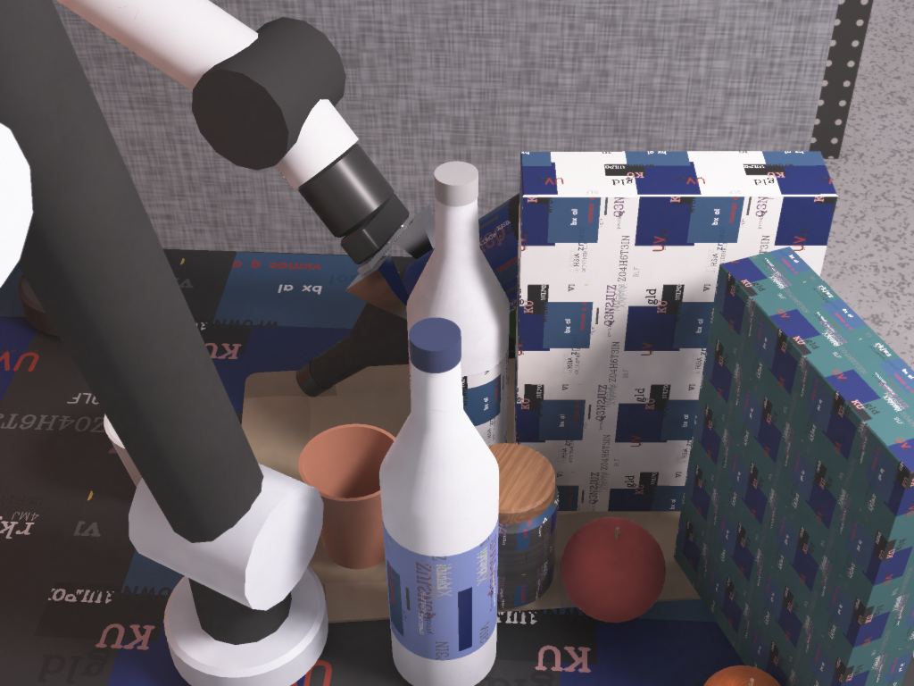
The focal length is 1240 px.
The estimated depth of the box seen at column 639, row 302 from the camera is 0.866 meters.
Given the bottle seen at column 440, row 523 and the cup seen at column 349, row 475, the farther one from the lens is the cup.
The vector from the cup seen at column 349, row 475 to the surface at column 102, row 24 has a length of 0.398 meters.
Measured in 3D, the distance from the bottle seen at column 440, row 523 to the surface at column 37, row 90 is 0.365 meters.
